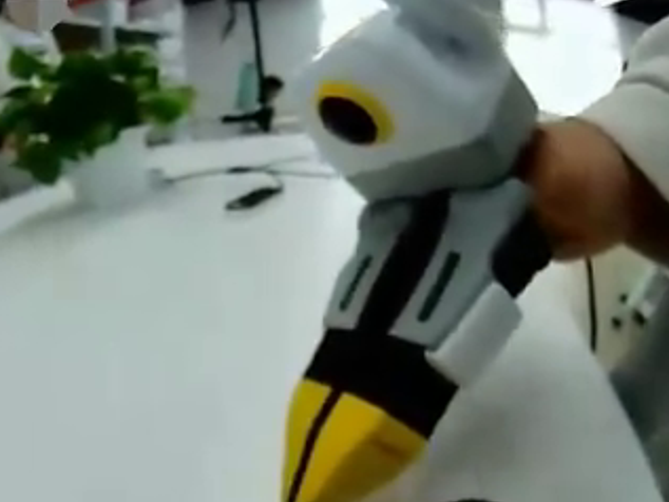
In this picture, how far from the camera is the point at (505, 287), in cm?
about 13.7 centimetres
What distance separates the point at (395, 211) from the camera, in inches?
about 7.0 inches
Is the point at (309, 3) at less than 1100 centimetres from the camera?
yes
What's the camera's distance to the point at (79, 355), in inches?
about 9.9 inches
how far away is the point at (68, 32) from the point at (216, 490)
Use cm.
about 365.7 centimetres
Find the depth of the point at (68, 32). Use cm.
about 269.8 centimetres
